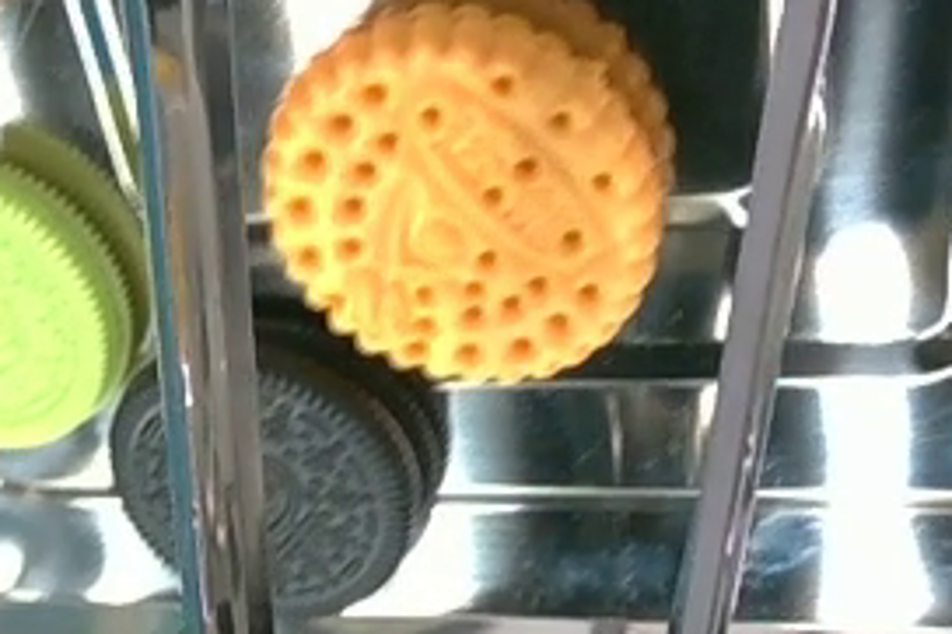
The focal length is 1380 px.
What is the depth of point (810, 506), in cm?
18.9
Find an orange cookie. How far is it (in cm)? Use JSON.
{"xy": [470, 152], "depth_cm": 15.6}
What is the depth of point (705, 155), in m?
0.16
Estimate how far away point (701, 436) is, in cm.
18.4
